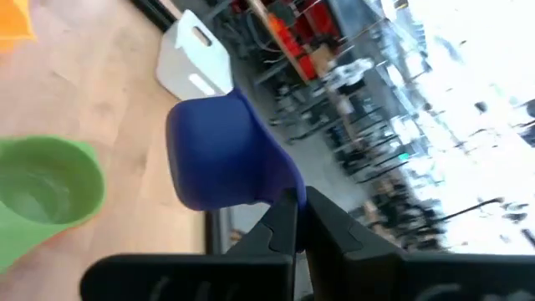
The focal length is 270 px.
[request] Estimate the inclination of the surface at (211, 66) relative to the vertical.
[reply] 75°
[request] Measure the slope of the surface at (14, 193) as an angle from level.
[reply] 8°
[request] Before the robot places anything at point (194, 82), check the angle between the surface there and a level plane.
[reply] 89°
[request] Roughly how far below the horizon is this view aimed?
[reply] 20°
